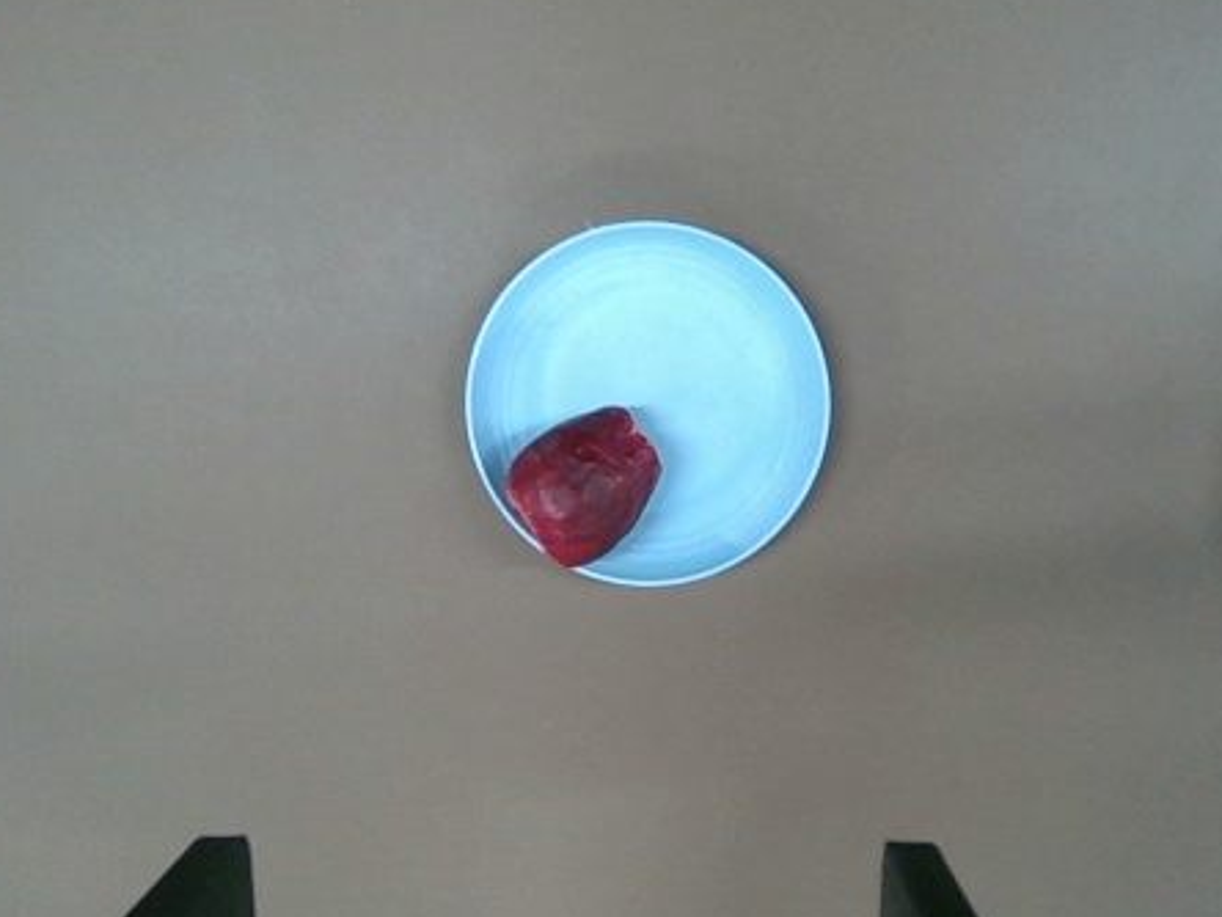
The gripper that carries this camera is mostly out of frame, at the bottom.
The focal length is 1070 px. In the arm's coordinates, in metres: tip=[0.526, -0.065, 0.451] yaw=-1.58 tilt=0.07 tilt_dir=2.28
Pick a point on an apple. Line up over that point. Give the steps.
Apple: pixel (584, 486)
Where the gripper would land: (657, 505)
Error right in the picture ≈ -0.034 m
Error up in the picture ≈ 0.020 m
Picture right, in the arm's axes = (cos(yaw), sin(yaw)) = (cos(-1.58), sin(-1.58)) = (-0.009, -1.000)
Picture up, in the arm's axes = (-sin(yaw), cos(yaw)) = (1.000, -0.009)
Move = error right × picture right + error up × picture up = -0.034 × (-0.009, -1.000) + 0.020 × (1.000, -0.009) = (0.020, 0.034) m
Goal = tip + move = (0.526, -0.065) + (0.020, 0.034) = (0.546, -0.031) m
Length of the move = √(0.020² + 0.034²) = 0.039 m
Lined up already (within 0.02 m)? 0.039 ≥ 0.02, so no
